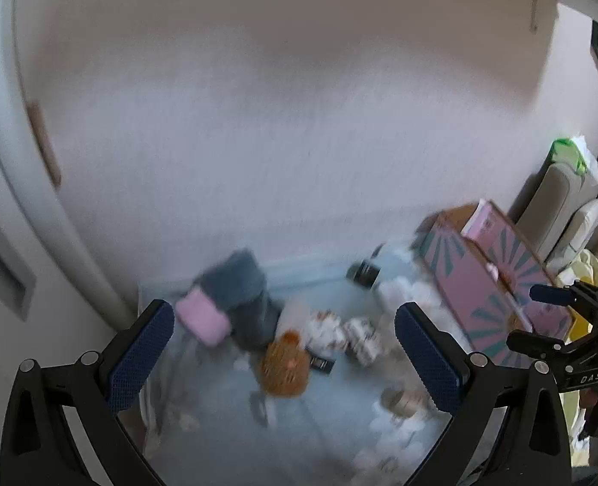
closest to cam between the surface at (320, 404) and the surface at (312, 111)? The surface at (312, 111), by the look of it.
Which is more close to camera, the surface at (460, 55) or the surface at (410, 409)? Closer: the surface at (460, 55)
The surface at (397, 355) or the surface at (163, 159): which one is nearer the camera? The surface at (163, 159) is nearer.
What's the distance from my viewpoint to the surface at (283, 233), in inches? I'd say 13.5 in.
